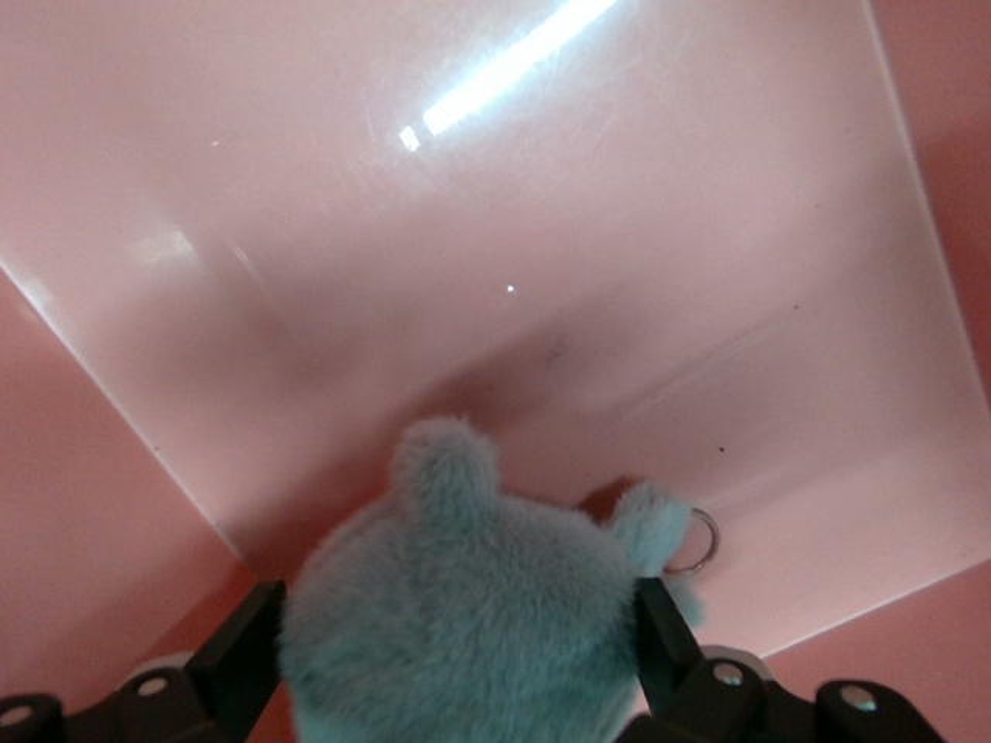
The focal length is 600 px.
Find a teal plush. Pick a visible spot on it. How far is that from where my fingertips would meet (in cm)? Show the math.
Where the fingertips would meet: pixel (459, 591), depth ≈ 16.4 cm
Teal plush: pixel (465, 619), depth ≈ 12.8 cm
Ahead = object depth - fingertip depth = 12.8 - 16.4 = -3.6 cm
Right of the fingertips ≈ 0.4 cm
Down from the fingertips ≈ -0.7 cm
Total distance = √(ahead² + right² + down²) = √((-3.6)² + 0.4² + (-0.7)²) = 3.7 cm
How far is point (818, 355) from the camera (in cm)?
16.7
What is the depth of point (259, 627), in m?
0.132
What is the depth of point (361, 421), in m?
0.169
